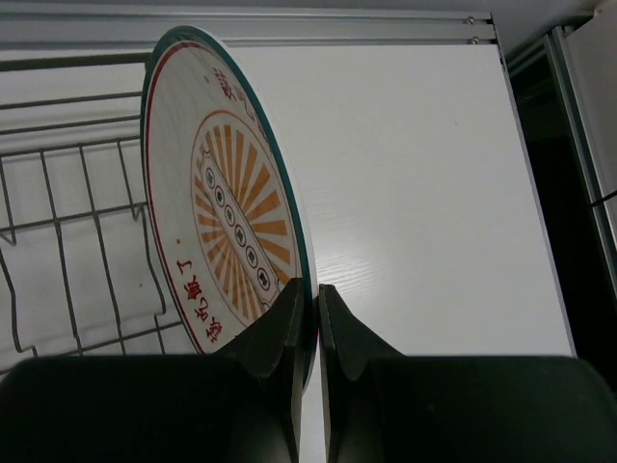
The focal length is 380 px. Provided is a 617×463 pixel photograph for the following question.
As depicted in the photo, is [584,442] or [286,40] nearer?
[584,442]

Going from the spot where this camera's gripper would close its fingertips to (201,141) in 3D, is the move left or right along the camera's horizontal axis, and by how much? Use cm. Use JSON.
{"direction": "left", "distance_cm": 5.5}

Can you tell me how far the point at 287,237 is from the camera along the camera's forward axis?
154 mm

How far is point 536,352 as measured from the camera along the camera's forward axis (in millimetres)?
451

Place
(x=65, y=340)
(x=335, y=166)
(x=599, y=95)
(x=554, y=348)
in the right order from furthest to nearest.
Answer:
(x=599, y=95) → (x=554, y=348) → (x=335, y=166) → (x=65, y=340)

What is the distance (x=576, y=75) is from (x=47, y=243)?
30.39 inches

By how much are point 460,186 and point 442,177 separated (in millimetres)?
25

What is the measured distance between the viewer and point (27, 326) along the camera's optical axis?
1.035 ft

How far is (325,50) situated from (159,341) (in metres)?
0.357

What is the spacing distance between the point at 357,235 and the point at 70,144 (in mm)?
290

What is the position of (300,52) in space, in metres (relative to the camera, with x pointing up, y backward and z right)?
(0.207, -0.426, -0.017)

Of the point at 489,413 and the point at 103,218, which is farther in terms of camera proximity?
the point at 103,218

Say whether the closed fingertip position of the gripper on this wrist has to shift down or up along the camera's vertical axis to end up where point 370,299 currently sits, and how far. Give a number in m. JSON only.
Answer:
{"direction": "down", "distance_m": 0.046}

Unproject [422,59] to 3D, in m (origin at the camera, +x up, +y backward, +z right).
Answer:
(0.221, -0.471, 0.134)

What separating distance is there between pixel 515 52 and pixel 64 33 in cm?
70.3

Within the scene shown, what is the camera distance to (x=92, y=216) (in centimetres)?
34.1

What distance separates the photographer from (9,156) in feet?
1.083

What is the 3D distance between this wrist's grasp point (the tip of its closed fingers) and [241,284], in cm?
6.2

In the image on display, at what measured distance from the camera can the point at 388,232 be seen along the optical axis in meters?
0.421

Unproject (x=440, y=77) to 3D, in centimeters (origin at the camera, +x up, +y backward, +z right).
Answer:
(19.9, -47.4, 15.6)

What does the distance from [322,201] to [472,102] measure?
0.811 ft

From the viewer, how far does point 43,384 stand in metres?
0.032

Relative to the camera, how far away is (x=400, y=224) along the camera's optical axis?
16.78 inches

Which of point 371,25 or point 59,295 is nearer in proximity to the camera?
point 59,295

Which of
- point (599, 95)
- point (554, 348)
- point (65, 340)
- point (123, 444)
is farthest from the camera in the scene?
point (599, 95)

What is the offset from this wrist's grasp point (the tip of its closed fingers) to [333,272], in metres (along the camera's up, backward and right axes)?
(-0.016, -0.247, 0.021)

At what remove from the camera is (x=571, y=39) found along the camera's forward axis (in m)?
0.619
